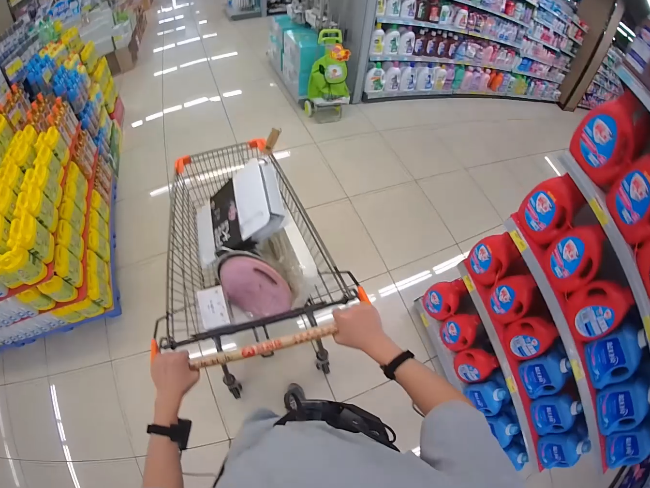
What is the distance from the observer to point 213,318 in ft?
3.270

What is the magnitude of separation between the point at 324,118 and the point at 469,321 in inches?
77.09

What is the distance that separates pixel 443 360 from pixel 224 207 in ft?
4.469

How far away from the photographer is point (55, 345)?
135.0 centimetres

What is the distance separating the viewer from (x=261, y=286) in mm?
1070

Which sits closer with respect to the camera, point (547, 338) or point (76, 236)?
point (547, 338)

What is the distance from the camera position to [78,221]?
45.77 inches

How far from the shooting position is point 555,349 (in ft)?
2.841

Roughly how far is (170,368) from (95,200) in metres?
1.542

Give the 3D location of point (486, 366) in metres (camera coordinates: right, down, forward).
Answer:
(0.777, 0.564, 1.172)

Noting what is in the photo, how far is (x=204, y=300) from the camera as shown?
100.2cm

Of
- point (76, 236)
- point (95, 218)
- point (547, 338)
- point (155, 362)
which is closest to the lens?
point (155, 362)

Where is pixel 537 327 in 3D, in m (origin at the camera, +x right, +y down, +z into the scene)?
(0.877, 0.324, 0.947)

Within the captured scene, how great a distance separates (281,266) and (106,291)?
3.659 ft

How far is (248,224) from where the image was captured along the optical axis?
1014 millimetres

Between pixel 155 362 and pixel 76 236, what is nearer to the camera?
pixel 155 362

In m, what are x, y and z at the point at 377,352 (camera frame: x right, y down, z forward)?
(0.105, 0.211, 0.551)

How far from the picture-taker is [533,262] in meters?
0.828

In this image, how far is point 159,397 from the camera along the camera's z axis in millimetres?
452

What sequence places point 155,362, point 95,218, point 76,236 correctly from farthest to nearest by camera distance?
1. point 95,218
2. point 76,236
3. point 155,362

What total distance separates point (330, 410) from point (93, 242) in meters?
1.599

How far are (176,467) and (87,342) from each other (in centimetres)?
164.8
